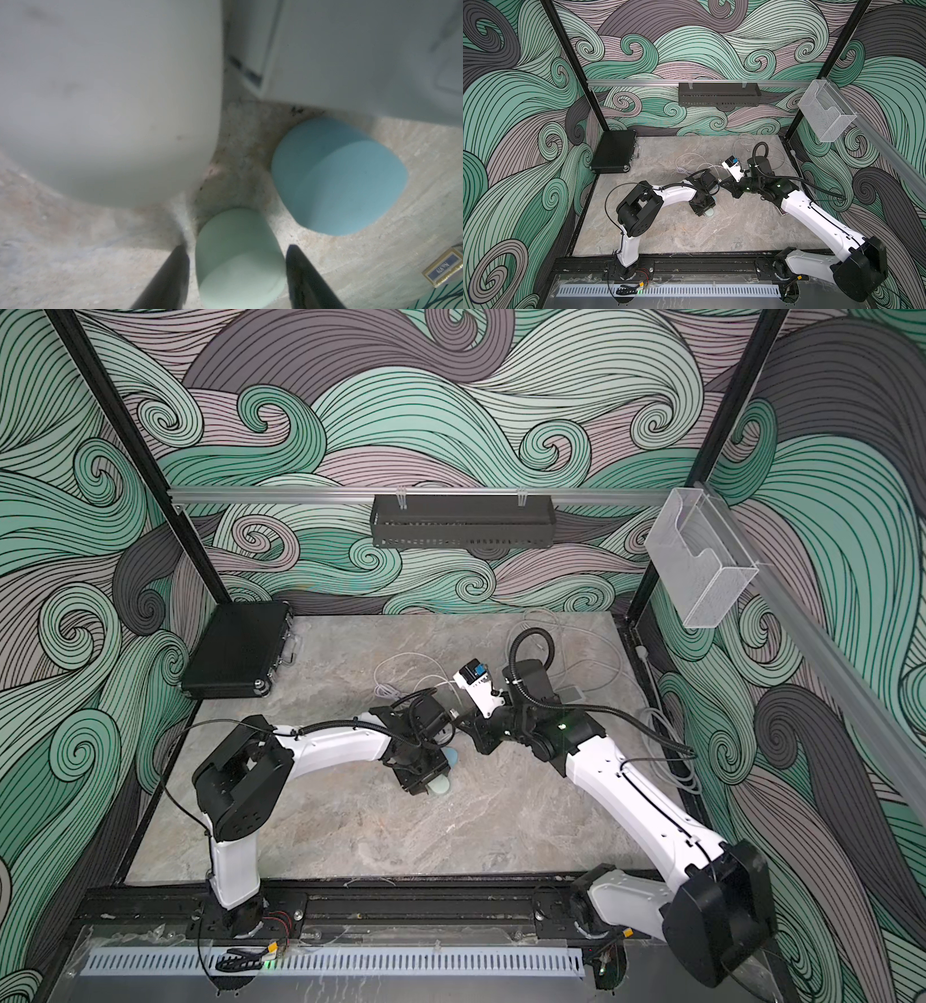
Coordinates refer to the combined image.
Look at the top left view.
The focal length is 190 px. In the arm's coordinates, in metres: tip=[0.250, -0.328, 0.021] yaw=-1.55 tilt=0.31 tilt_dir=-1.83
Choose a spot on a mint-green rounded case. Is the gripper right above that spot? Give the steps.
Mint-green rounded case: pixel (237, 259)
Where the gripper would land: (235, 252)
Error right in the picture ≈ -0.003 m
Error up in the picture ≈ 0.019 m (measured in the arm's xy plane; from this camera angle, the point appears below the landing spot)
Picture right, in the arm's axes = (cos(yaw), sin(yaw)) = (cos(-1.55), sin(-1.55)) = (0.021, -1.000)
Picture up, in the arm's axes = (-sin(yaw), cos(yaw)) = (1.000, 0.021)
Move = error right · picture right + error up · picture up = -0.003 · (0.021, -1.000) + 0.019 · (1.000, 0.021) = (0.019, 0.003) m
Target = tip + move = (0.250, -0.328) + (0.019, 0.003) = (0.269, -0.325) m
Length of the move = √(0.019² + 0.003²) = 0.019 m
Lined up (within 0.02 m)? 0.019 < 0.02, so yes
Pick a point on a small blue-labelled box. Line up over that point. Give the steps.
Small blue-labelled box: pixel (449, 268)
Where the gripper would land: (235, 252)
Error right in the picture ≈ 0.293 m
Error up in the picture ≈ -0.171 m
Picture right, in the arm's axes = (cos(yaw), sin(yaw)) = (cos(-1.55), sin(-1.55)) = (0.021, -1.000)
Picture up, in the arm's axes = (-sin(yaw), cos(yaw)) = (1.000, 0.021)
Move = error right · picture right + error up · picture up = 0.293 · (0.021, -1.000) + (-0.171) · (1.000, 0.021) = (-0.165, -0.297) m
Target = tip + move = (0.250, -0.328) + (-0.165, -0.297) = (0.085, -0.625) m
Length of the move = √((-0.165)² + (-0.297)²) = 0.340 m
Already lined up (within 0.02 m)? 0.340 ≥ 0.02, so no
